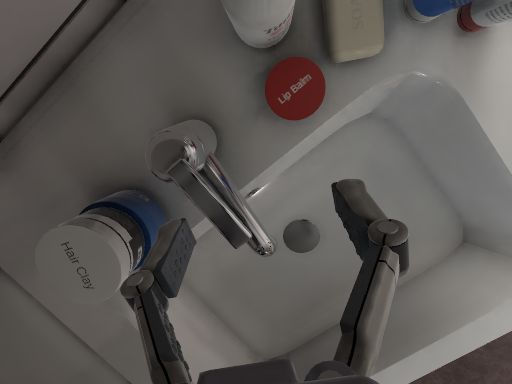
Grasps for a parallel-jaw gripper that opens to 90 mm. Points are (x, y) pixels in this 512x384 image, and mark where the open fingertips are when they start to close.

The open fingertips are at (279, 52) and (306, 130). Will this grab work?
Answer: No

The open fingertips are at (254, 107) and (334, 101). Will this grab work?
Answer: Yes

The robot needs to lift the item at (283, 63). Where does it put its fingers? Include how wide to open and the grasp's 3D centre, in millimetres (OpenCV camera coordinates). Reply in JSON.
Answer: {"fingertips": [[264, 119], [322, 61]], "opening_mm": 80, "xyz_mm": [38, -103, 294]}

